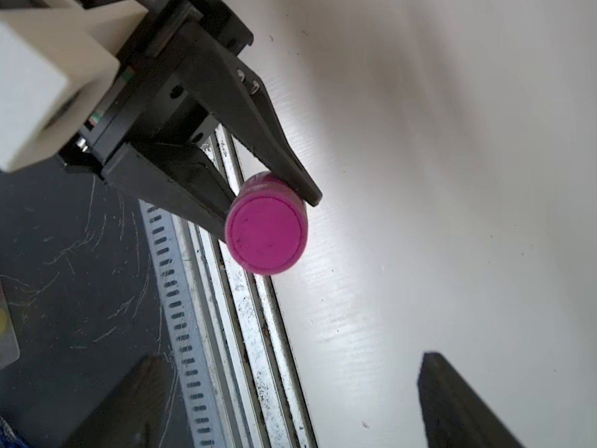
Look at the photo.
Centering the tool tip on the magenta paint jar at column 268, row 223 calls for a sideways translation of 7 millimeters to the left.
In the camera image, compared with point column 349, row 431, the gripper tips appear higher.
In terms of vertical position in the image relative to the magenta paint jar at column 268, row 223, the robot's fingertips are further down.
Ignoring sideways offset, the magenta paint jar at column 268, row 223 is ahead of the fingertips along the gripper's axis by 55 millimeters.
